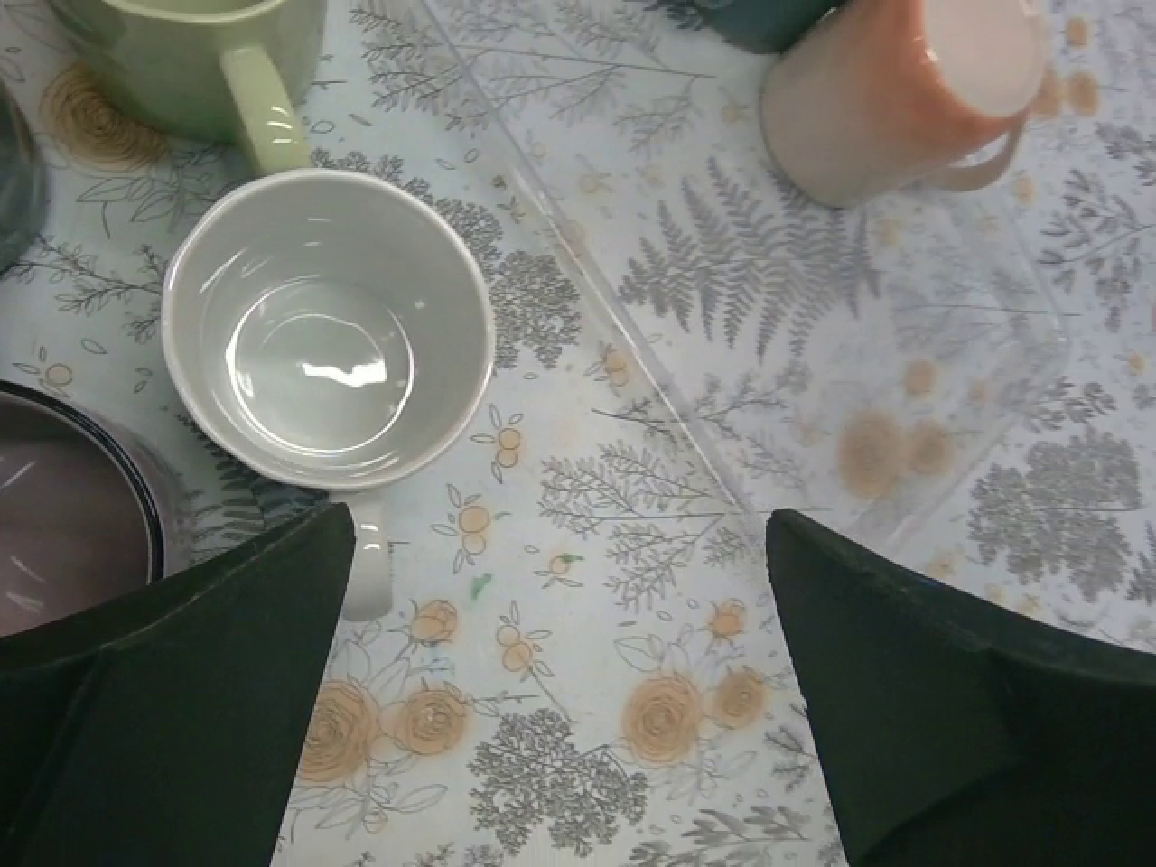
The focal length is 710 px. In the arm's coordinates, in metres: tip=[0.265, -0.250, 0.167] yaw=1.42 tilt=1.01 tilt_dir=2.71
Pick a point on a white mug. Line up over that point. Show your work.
White mug: pixel (327, 327)
Spot straight below the gripper: (411, 510)
Error right in the picture ≈ -0.035 m
Error up in the picture ≈ 0.071 m
Picture right, in the arm's axes = (cos(yaw), sin(yaw)) = (cos(1.42), sin(1.42)) = (0.150, 0.989)
Picture up, in the arm's axes = (-sin(yaw), cos(yaw)) = (-0.989, 0.150)
Move = error right × picture right + error up × picture up = -0.035 × (0.150, 0.989) + 0.071 × (-0.989, 0.150) = (-0.075, -0.024) m
Target = tip + move = (0.265, -0.250) + (-0.075, -0.024) = (0.190, -0.274) m
Length of the move = √((-0.075)² + (-0.024)²) = 0.079 m
Already lined up (within 0.02 m)? 0.079 ≥ 0.02, so no
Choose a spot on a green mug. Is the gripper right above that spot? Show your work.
Green mug: pixel (201, 55)
Spot straight below the gripper: (411, 510)
Error right in the picture ≈ -0.077 m
Error up in the picture ≈ 0.127 m
Picture right, in the arm's axes = (cos(yaw), sin(yaw)) = (cos(1.42), sin(1.42)) = (0.150, 0.989)
Picture up, in the arm's axes = (-sin(yaw), cos(yaw)) = (-0.989, 0.150)
Move = error right × picture right + error up × picture up = -0.077 × (0.150, 0.989) + 0.127 × (-0.989, 0.150) = (-0.137, -0.057) m
Target = tip + move = (0.265, -0.250) + (-0.137, -0.057) = (0.128, -0.307) m
Length of the move = √((-0.137)² + (-0.057)²) = 0.148 m
Lined up (within 0.02 m)? 0.148 ≥ 0.02, so no
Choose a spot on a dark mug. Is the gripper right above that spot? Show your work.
Dark mug: pixel (55, 522)
Spot straight below the gripper: (411, 510)
Error right in the picture ≈ -0.121 m
Error up in the picture ≈ -0.004 m
Picture right, in the arm's axes = (cos(yaw), sin(yaw)) = (cos(1.42), sin(1.42)) = (0.150, 0.989)
Picture up, in the arm's axes = (-sin(yaw), cos(yaw)) = (-0.989, 0.150)
Move = error right × picture right + error up × picture up = -0.121 × (0.150, 0.989) + (-0.004) × (-0.989, 0.150) = (-0.014, -0.120) m
Target = tip + move = (0.265, -0.250) + (-0.014, -0.120) = (0.251, -0.370) m
Length of the move = √((-0.014)² + (-0.120)²) = 0.121 m
Lined up (within 0.02 m)? 0.121 ≥ 0.02, so no
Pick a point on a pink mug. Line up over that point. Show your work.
Pink mug: pixel (894, 91)
Spot straight below the gripper: (411, 510)
Error right in the picture ≈ 0.172 m
Error up in the picture ≈ 0.172 m
Picture right, in the arm's axes = (cos(yaw), sin(yaw)) = (cos(1.42), sin(1.42)) = (0.150, 0.989)
Picture up, in the arm's axes = (-sin(yaw), cos(yaw)) = (-0.989, 0.150)
Move = error right × picture right + error up × picture up = 0.172 × (0.150, 0.989) + 0.172 × (-0.989, 0.150) = (-0.144, 0.196) m
Target = tip + move = (0.265, -0.250) + (-0.144, 0.196) = (0.121, -0.054) m
Length of the move = √((-0.144)² + 0.196²) = 0.243 m
Already lined up (within 0.02 m)? 0.243 ≥ 0.02, so no
